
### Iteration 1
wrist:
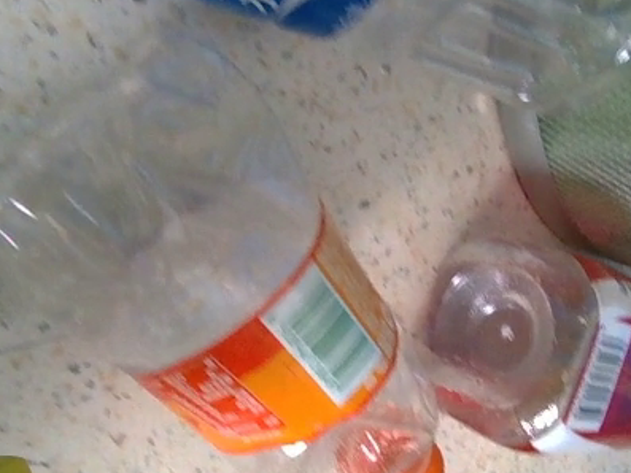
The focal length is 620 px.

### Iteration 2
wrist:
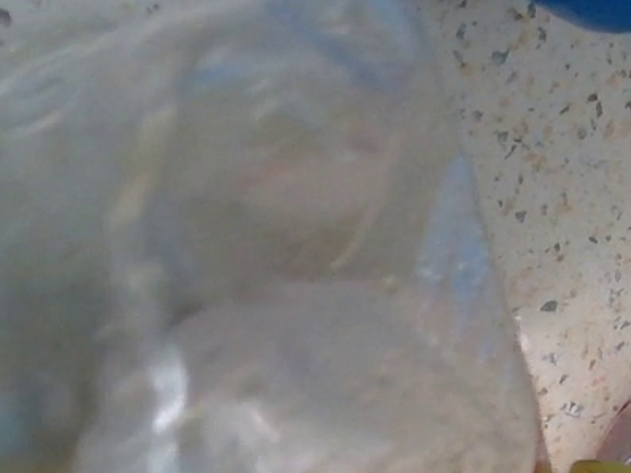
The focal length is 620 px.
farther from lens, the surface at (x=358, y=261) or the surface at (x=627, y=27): The surface at (x=358, y=261)
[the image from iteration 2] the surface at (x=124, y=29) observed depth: 80 millimetres
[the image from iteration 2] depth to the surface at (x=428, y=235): 110 millimetres
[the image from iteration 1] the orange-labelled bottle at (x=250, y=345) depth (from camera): 123 millimetres
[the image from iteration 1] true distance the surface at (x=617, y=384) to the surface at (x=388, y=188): 96 millimetres
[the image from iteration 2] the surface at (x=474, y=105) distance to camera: 106 millimetres
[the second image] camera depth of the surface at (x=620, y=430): 146 millimetres
